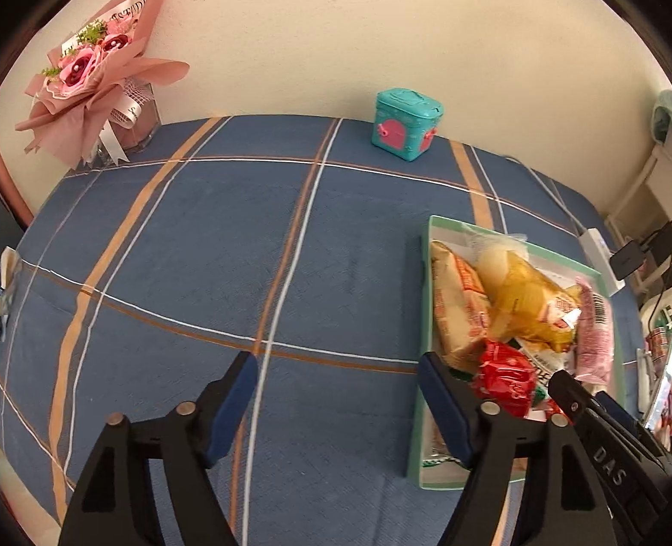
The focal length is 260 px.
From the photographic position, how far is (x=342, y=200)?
27.4 cm

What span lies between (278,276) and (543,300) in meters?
0.210

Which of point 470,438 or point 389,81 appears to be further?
point 389,81

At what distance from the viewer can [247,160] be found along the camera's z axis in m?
0.311

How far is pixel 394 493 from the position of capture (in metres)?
0.135

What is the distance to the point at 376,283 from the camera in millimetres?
226

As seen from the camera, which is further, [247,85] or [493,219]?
[247,85]

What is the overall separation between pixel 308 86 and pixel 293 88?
1.01 inches

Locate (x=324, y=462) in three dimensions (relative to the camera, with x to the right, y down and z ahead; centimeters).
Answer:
(-0.8, 13.1, 14.8)

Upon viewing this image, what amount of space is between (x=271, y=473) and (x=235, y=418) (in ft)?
0.379

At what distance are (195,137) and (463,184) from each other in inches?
16.55

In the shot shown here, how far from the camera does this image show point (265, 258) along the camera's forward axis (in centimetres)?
23.4

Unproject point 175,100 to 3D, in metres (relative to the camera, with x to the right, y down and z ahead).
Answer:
(-0.309, -0.343, 0.359)

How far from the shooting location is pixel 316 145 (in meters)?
0.334

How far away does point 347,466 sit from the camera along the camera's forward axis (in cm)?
14.7

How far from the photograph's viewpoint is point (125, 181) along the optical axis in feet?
0.976

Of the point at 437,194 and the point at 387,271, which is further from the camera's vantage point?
the point at 437,194

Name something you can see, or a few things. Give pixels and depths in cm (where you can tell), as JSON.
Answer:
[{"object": "teal toy box", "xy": [406, 123], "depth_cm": 28.7}, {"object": "blue plaid cloth", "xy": [208, 258], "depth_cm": 23.0}, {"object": "cream wall", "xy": [294, 48]}, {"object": "pink bouquet", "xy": [93, 74]}]
